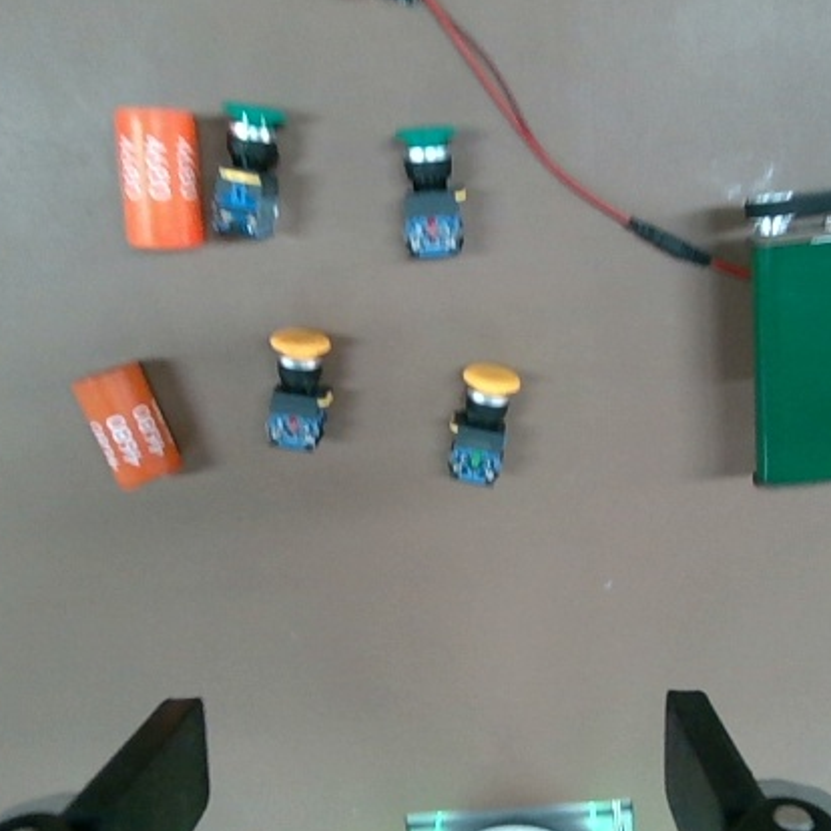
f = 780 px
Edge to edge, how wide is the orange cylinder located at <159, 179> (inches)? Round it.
2 inches.

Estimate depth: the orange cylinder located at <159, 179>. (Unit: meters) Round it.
0.47 meters.

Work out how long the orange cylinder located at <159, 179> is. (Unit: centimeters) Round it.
8 centimeters.

